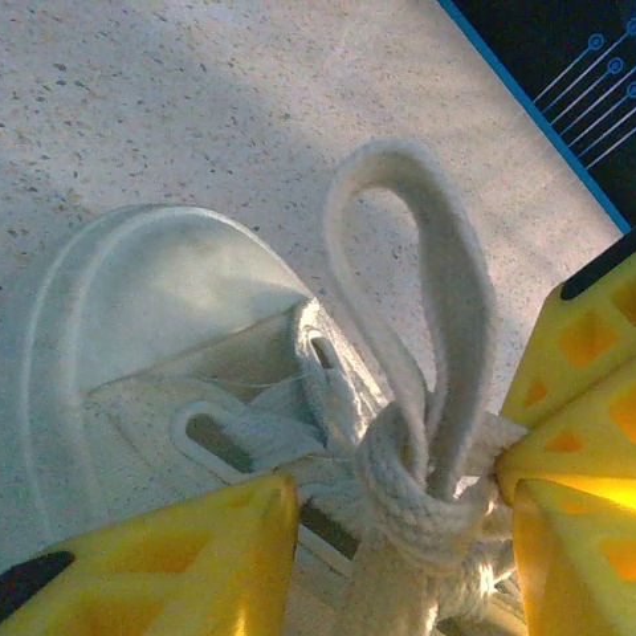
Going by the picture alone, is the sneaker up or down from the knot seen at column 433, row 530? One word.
Up.

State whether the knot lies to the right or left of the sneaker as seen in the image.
Right.

